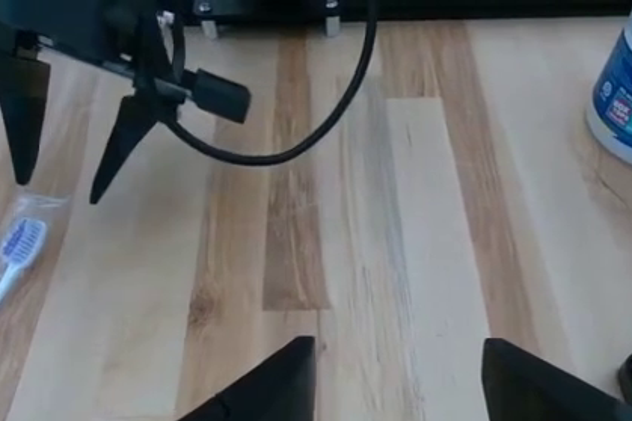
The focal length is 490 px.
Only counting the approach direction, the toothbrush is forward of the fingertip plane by 18.4 cm.
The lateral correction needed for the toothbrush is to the left.
